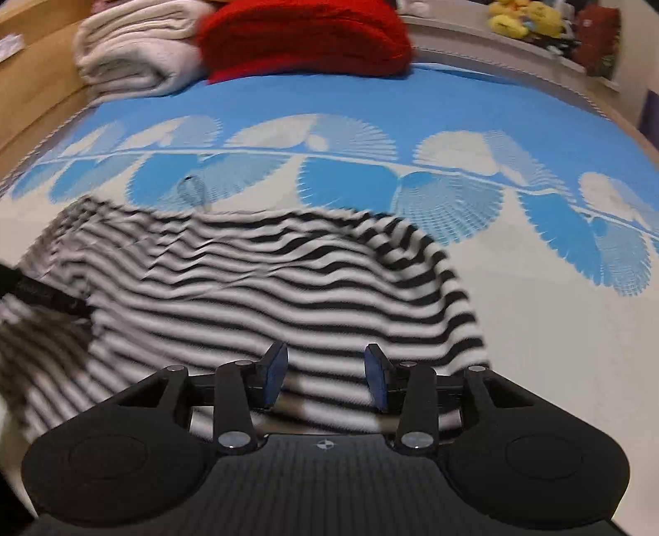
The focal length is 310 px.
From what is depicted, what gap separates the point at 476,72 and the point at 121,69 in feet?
3.774

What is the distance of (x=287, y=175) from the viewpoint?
15.77 inches

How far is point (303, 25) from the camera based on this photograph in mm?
593

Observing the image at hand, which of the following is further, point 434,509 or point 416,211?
point 416,211

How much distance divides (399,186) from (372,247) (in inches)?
6.73

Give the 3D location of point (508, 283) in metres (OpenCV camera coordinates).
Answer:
(0.175, 0.014, 0.267)

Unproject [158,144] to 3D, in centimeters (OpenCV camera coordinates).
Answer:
(-33.2, -24.3, 50.8)

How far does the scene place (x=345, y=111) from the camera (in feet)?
1.762

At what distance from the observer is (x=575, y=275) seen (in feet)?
0.881

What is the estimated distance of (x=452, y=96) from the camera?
608mm

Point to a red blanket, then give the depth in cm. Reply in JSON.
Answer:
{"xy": [304, 36], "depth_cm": 62.1}

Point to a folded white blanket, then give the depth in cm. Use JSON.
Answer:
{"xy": [130, 48], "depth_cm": 63.3}

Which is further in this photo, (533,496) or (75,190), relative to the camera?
(75,190)

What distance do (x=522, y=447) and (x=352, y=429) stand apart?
0.372 ft

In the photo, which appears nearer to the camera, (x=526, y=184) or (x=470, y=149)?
(x=526, y=184)

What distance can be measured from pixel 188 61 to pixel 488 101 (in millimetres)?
832

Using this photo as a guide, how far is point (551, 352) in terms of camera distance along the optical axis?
216 millimetres

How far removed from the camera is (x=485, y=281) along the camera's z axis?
272 mm

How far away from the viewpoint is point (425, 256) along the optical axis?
0.210m
